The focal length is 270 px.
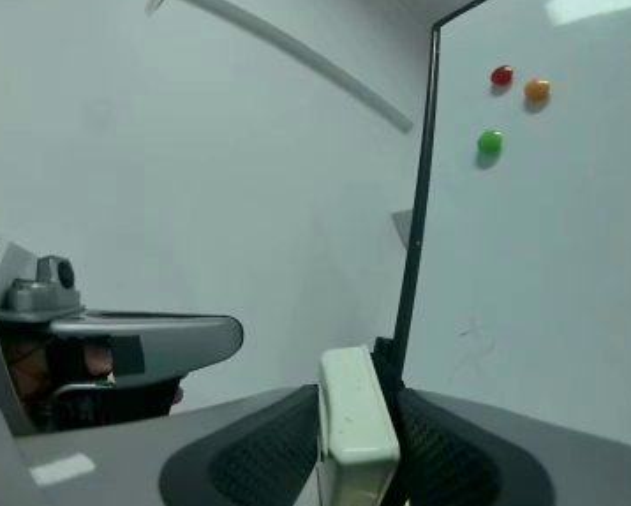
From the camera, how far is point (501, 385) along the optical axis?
16.7cm

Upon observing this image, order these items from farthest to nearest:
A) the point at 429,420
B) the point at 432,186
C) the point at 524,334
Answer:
the point at 432,186, the point at 524,334, the point at 429,420

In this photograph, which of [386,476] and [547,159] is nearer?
[386,476]

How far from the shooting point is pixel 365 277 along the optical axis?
102.5cm

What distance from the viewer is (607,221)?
0.411ft

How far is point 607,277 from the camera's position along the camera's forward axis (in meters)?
0.119

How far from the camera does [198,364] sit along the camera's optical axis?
13.7 cm

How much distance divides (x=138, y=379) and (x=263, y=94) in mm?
1034

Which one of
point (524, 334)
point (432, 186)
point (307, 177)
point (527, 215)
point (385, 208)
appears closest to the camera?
point (524, 334)

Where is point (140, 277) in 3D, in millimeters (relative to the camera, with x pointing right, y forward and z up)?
(-489, 701, -65)

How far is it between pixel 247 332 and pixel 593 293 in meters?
0.827

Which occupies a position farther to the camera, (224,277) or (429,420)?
(224,277)

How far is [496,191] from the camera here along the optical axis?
219mm

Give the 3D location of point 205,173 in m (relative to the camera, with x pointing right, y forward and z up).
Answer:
(-0.345, 0.811, 0.243)

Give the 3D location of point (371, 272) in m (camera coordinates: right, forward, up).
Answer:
(0.219, 1.040, -0.077)

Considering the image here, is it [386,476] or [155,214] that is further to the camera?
[155,214]

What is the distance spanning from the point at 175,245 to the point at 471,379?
0.789 m

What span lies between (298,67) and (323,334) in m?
1.056

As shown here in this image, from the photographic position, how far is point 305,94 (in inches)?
39.25

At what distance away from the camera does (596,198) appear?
0.444 feet

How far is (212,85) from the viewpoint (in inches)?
33.01

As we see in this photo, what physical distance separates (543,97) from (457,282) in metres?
0.218

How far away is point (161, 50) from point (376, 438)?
1174mm
